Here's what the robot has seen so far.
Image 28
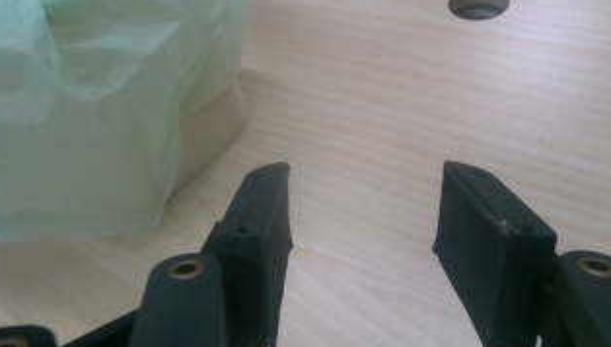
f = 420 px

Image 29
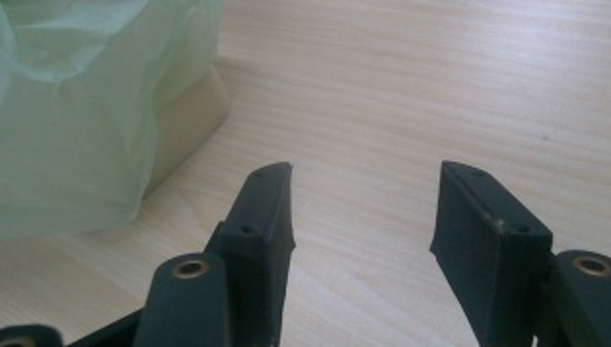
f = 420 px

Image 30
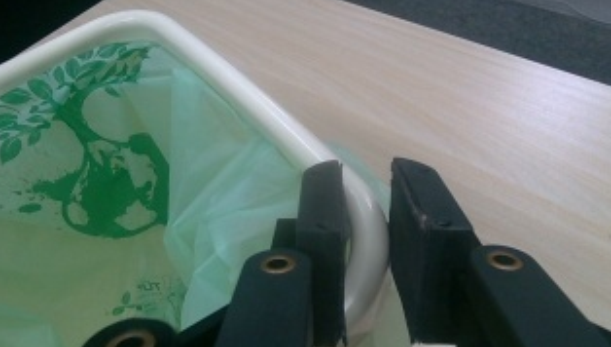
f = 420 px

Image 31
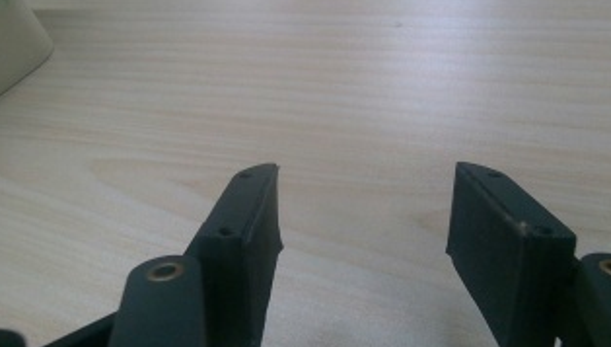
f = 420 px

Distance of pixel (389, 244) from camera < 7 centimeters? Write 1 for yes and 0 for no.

0

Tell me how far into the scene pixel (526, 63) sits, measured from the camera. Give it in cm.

18.3 centimeters

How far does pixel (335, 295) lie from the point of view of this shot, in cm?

13.3 centimeters

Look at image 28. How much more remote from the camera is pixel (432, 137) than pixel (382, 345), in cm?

6.7 centimeters

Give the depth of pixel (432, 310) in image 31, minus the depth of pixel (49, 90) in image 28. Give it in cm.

-6.2 centimeters

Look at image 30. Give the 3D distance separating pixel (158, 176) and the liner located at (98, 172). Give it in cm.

2.4 centimeters

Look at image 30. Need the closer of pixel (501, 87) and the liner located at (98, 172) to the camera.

the liner located at (98, 172)

